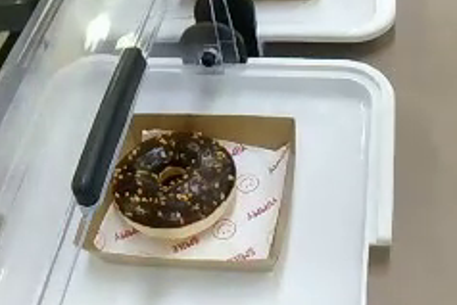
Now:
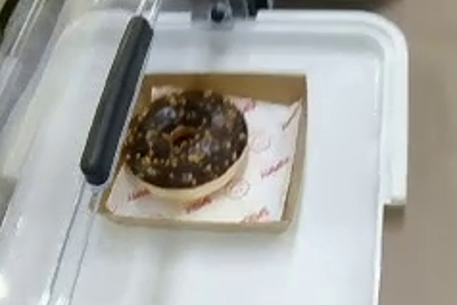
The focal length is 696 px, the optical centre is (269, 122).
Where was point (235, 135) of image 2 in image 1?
[223, 176]
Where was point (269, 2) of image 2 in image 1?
[259, 48]
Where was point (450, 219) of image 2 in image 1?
[435, 260]
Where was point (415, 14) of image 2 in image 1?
[403, 62]
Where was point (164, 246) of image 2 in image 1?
[151, 283]
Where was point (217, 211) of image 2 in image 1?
[205, 250]
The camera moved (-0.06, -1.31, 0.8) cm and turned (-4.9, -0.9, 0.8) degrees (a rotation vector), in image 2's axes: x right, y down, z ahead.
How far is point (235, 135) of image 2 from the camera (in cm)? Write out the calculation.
Match in image 1: (223, 176)
Lens distortion: small
With the camera's turn undone = (223, 176) rotated by (4.9, 0.9, -0.8) degrees = (234, 117)
Shift in y = 117 - 135 = -18 px
Pixels from centre = 117 - 122 = -5 px
Depth = (focal length * move down - pixels from centre * move ahead) / shift = (696 * (-1.31) - (-5) * 0.8) / (-18) = (-911.76 - (-4)) / (-18) = -907.76 / (-18) = 50.4 cm
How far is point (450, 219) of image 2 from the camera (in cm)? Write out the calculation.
Match in image 1: (435, 260)
Lens distortion: too large to triangulate
Depth by eye: about 48.1 cm
